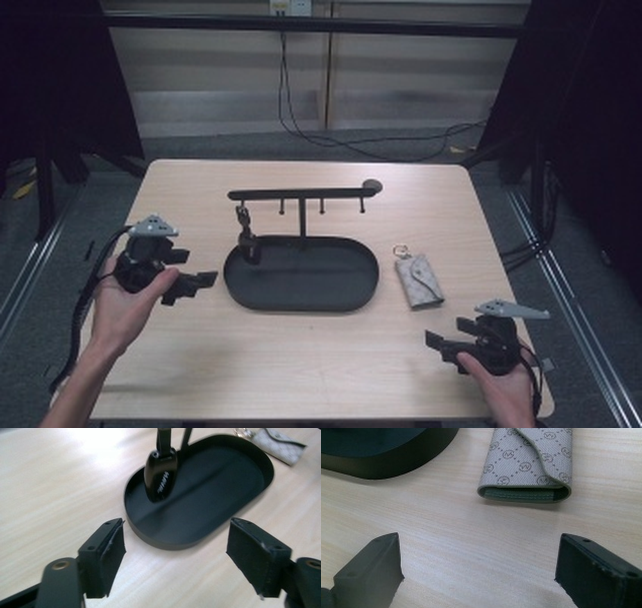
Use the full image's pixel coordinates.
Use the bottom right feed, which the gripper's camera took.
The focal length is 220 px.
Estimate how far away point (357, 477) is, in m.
0.23
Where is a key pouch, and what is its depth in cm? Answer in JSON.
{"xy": [528, 453], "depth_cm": 16.1}
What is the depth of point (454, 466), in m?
0.20
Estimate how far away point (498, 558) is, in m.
0.15
